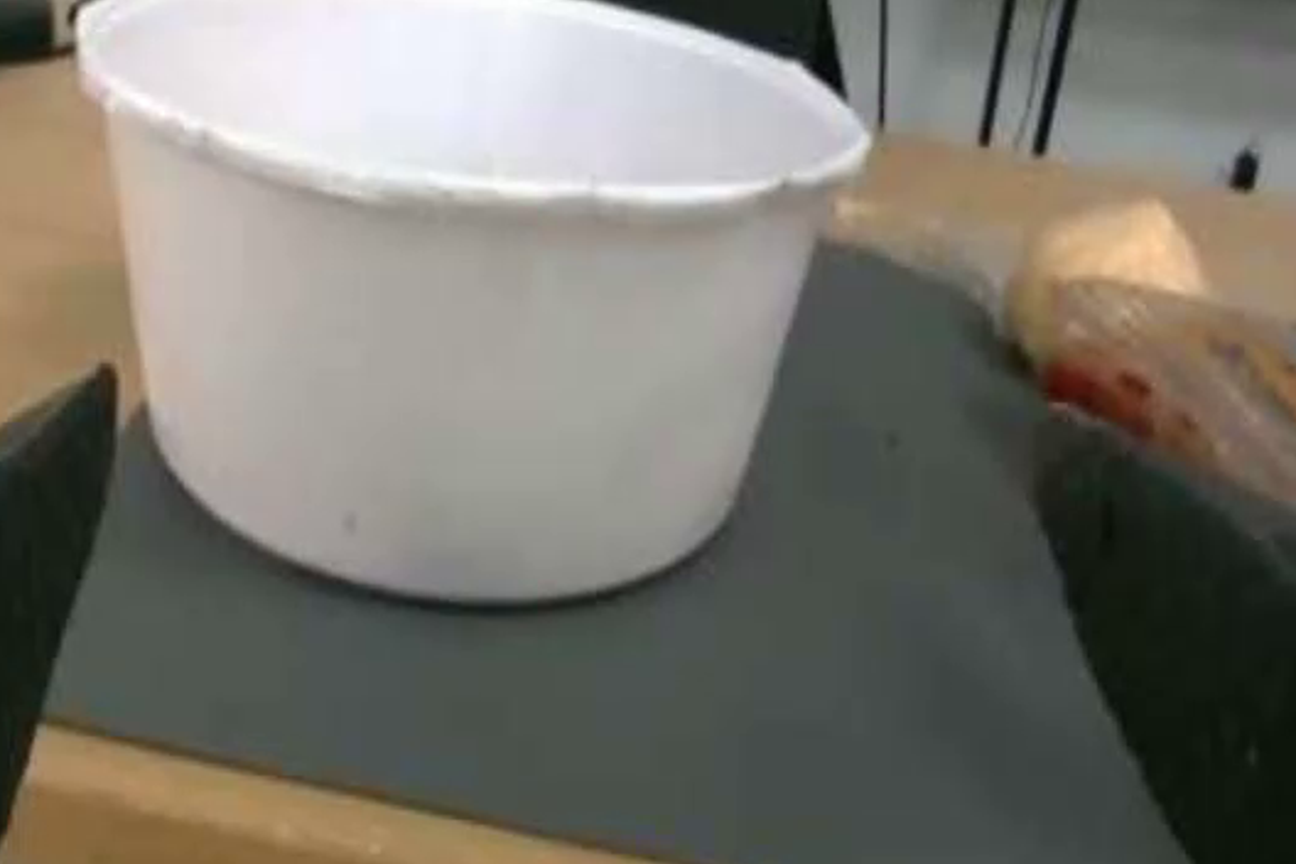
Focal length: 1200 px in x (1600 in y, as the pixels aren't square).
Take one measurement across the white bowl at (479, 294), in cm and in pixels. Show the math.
Physical span ≈ 17.6 cm
Edges: (123, 228), (780, 350)
Span in the image = √((780 − 123)² + (350 − 228)²) = 668 px
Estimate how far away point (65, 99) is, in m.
0.65
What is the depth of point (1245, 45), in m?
2.81
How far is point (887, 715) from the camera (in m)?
0.30
